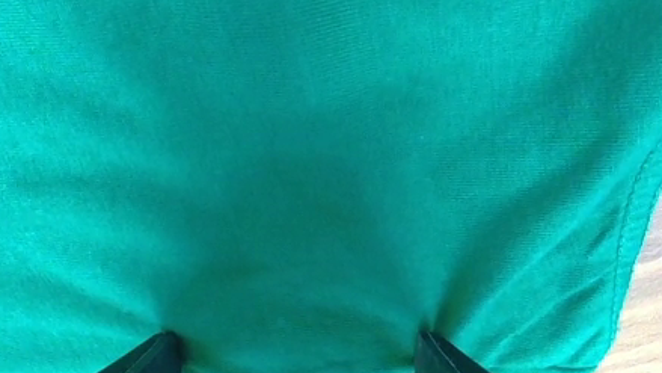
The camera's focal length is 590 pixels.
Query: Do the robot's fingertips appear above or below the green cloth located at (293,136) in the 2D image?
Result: Below.
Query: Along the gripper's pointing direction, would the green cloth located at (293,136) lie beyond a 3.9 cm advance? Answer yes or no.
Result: No.
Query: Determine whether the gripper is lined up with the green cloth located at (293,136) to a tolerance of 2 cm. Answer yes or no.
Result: No.
